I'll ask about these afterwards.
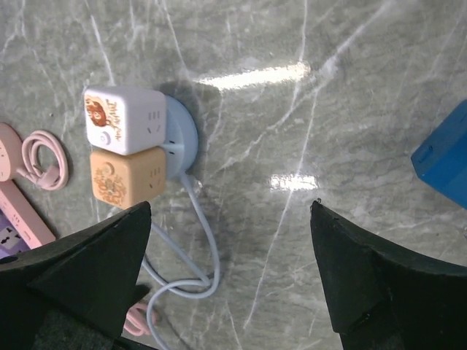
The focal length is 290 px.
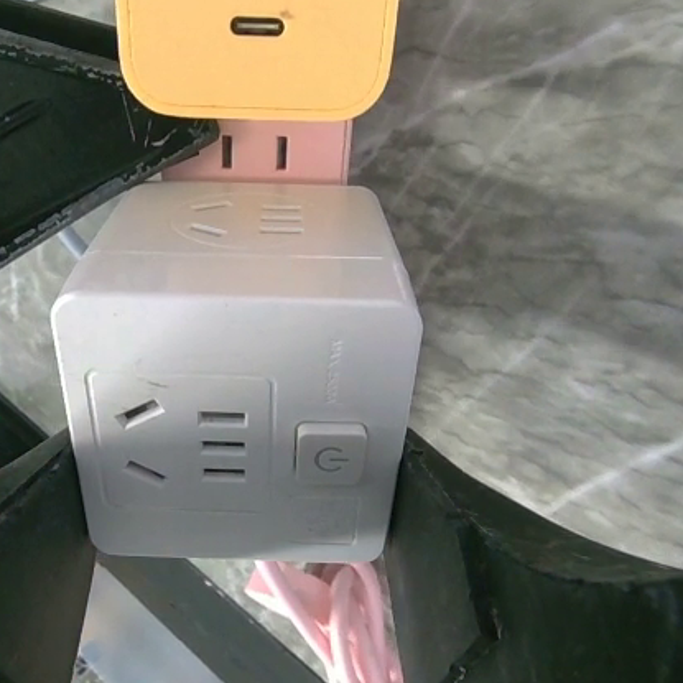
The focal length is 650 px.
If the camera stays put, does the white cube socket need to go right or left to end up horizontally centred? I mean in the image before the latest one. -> right
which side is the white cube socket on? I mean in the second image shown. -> left
